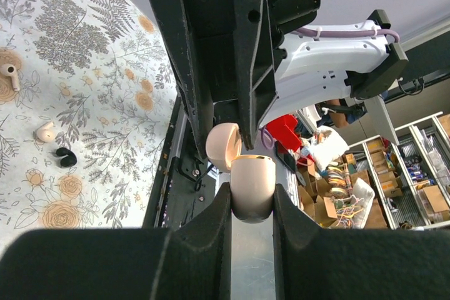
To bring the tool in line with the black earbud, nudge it left.
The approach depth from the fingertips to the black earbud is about 127 millimeters.
